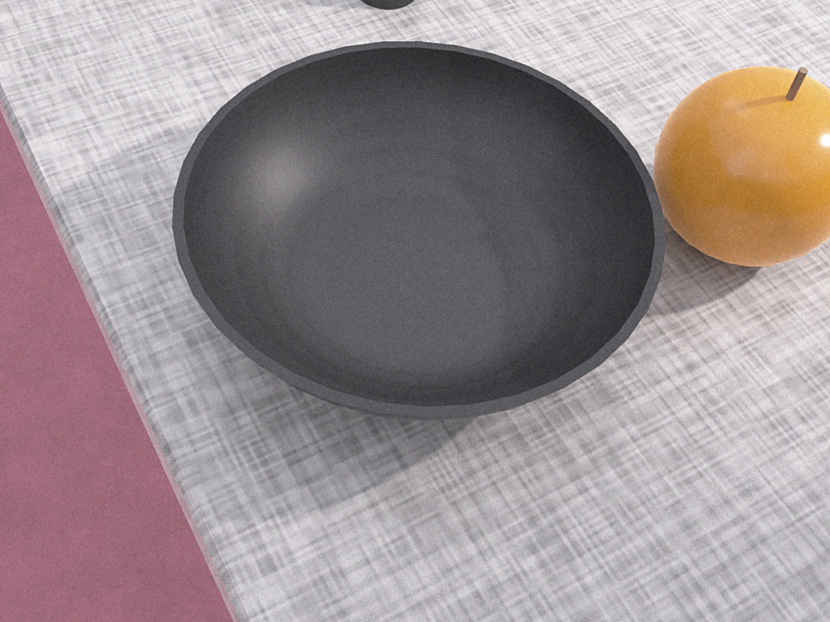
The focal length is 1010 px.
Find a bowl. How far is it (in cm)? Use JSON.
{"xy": [418, 229], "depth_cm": 31.4}
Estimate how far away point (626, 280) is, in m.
0.28
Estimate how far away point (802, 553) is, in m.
0.26
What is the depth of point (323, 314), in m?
0.29
